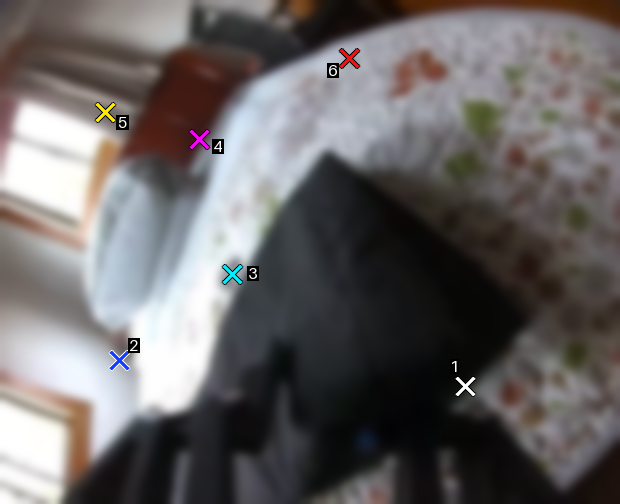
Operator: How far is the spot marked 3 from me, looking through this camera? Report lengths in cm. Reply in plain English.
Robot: It's 42.7 cm away.
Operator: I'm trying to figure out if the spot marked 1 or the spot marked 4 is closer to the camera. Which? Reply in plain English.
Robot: The spot marked 1 is in front.
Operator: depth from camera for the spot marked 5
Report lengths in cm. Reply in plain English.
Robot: Approximately 141.5 cm.
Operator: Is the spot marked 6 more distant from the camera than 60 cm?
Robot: No
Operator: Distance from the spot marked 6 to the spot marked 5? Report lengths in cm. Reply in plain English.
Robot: ~207.0 cm
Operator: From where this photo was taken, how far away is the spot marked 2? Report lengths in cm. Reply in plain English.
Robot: I'd say 190.7 cm.
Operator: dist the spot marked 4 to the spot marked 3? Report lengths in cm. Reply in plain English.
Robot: It's about 181.4 cm.
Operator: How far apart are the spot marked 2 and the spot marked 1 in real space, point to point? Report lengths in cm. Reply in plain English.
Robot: 272.2 cm
